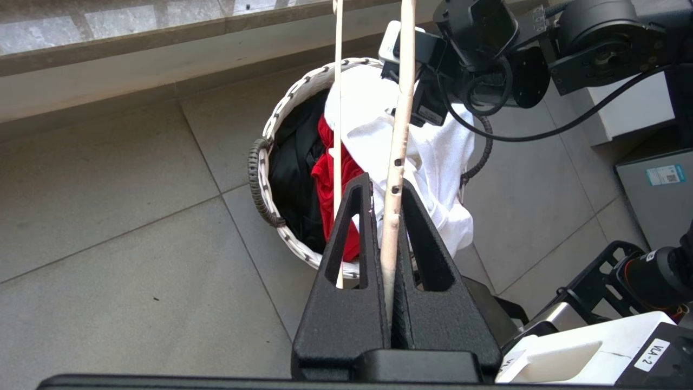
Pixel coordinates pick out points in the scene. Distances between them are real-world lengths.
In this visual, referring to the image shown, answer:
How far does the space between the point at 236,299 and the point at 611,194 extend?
5.068 ft

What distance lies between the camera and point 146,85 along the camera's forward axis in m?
0.742

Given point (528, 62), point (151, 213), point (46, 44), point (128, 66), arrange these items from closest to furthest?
point (528, 62) < point (46, 44) < point (128, 66) < point (151, 213)

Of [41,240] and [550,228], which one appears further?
[550,228]

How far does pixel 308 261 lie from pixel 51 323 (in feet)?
1.787

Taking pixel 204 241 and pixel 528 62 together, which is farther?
pixel 204 241

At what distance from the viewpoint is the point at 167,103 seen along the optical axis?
824 mm

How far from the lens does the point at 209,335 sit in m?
0.783

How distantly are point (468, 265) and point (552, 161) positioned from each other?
1.944 feet

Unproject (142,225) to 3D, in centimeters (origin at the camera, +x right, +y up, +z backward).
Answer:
(-44.5, -5.9, -76.6)

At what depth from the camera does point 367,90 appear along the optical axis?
1.815ft

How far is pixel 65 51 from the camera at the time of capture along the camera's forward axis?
1.697 ft

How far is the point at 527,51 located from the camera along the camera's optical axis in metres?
0.323

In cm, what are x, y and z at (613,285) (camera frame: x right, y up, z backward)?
(60.2, -19.7, -78.8)

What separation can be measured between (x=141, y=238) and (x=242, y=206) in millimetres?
226

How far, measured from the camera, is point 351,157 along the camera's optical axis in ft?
1.798

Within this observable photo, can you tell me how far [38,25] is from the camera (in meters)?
0.503

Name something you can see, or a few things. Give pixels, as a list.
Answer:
- basket (265, 163)
